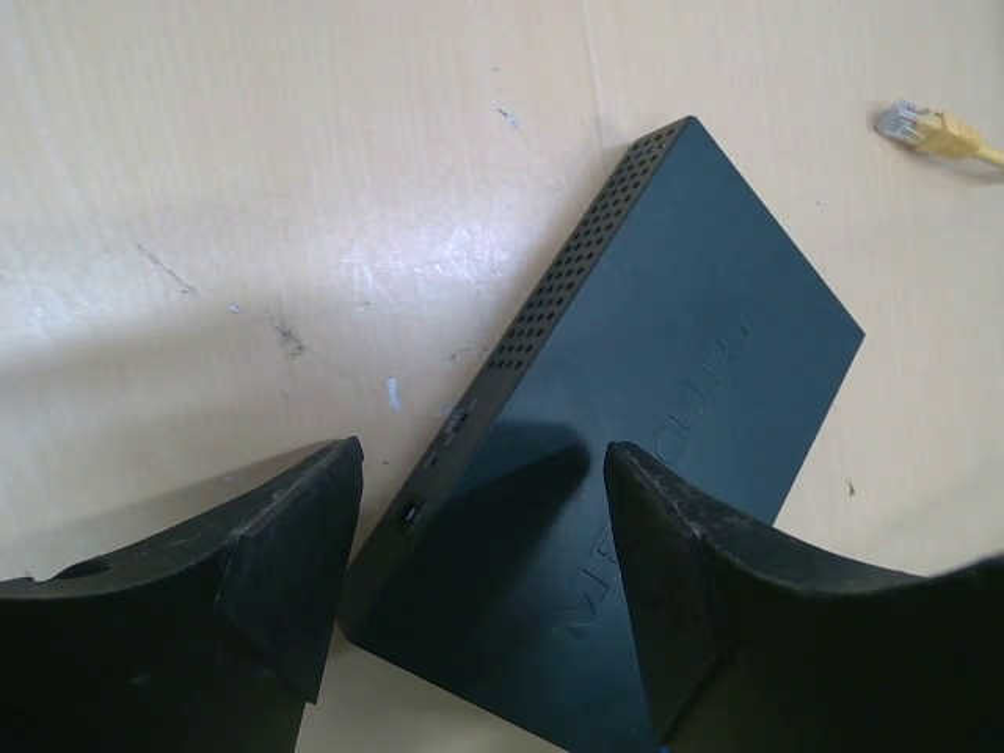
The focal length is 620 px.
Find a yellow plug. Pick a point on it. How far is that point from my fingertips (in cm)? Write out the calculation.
Where the fingertips would meet: pixel (482, 452), depth ~ 14.9 cm
Yellow plug: pixel (926, 129), depth ~ 23.3 cm
Ahead = object depth - fingertip depth = 23.3 - 14.9 = 8.4 cm
Right of the fingertips ~ 16.7 cm
Down from the fingertips ~ -11.4 cm
Straight-line distance = sqrt(ahead**2 + right**2 + down**2) = sqrt(8.4**2 + 16.7**2 + (-11.4)**2) = 21.9 cm
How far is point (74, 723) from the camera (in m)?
0.057
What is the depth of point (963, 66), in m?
0.262
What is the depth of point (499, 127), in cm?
16.6
